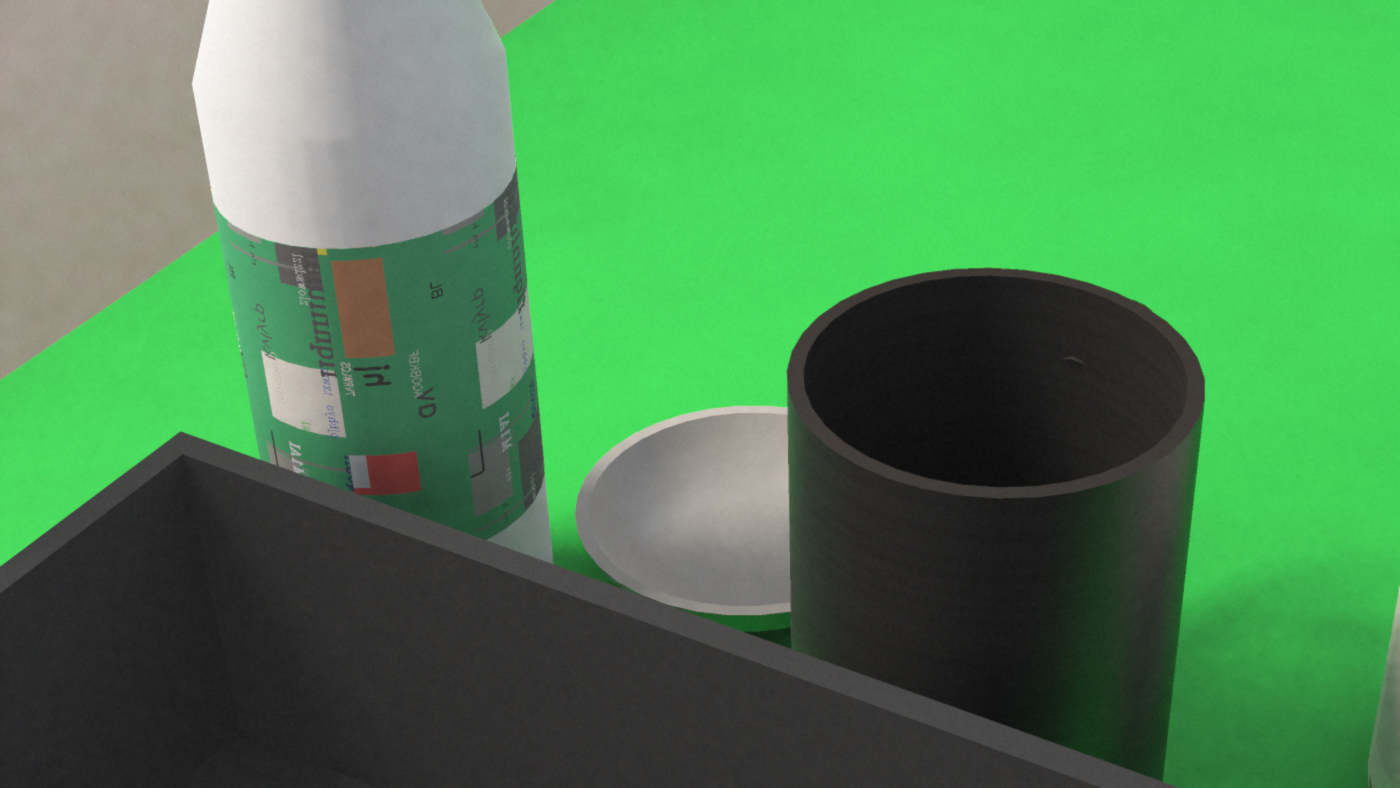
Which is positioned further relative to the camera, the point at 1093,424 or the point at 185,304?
the point at 185,304

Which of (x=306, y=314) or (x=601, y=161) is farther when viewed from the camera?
(x=601, y=161)

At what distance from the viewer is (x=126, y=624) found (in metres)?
0.428

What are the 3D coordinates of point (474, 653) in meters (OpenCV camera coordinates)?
(-0.042, 0.048, 0.413)

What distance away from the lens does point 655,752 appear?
1.310ft

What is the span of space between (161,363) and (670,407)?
0.461 ft

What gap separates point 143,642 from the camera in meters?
0.434

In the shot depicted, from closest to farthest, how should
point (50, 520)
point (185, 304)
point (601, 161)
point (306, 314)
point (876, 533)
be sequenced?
point (876, 533) < point (306, 314) < point (50, 520) < point (185, 304) < point (601, 161)

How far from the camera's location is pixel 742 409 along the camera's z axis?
53.3cm

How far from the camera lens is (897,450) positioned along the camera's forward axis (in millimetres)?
442

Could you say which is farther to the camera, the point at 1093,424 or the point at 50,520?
the point at 50,520

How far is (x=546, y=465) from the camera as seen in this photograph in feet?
1.806

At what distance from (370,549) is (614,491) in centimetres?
11.1

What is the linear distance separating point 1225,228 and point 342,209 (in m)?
0.314

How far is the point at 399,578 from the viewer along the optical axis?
413 millimetres

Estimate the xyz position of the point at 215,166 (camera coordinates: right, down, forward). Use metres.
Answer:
(-0.092, -0.043, 0.419)

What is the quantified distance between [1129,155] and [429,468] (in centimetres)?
30.8

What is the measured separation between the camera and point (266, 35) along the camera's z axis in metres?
0.398

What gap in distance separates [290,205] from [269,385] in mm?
46

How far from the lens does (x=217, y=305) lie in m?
0.620

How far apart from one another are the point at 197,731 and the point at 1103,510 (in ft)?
0.653

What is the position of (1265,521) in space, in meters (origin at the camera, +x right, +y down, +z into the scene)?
(0.133, 0.030, 0.521)

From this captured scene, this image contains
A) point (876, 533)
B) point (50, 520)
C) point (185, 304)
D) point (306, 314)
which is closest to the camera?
point (876, 533)
